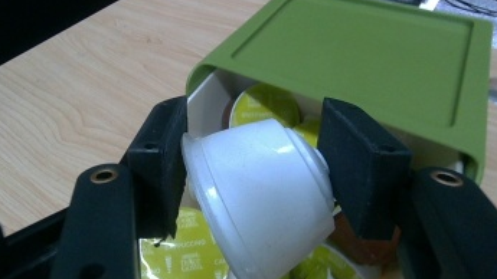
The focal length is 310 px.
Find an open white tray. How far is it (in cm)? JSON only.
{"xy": [206, 99], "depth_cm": 19.5}
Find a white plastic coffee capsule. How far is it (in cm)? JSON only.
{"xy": [264, 199], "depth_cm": 7.8}
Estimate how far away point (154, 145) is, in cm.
7.3
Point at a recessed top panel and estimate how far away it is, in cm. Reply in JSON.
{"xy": [356, 45], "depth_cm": 19.3}
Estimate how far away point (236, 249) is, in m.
0.073
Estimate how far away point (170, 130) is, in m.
0.082
